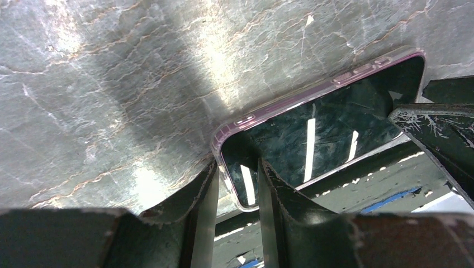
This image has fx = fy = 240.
How far must the jaws travel forward to reach the level of the phone at (325, 128) in inches? -> About 0.8 inches.
Tell me whether the phone at (325, 128) is left or right of the end effector. -> Right.
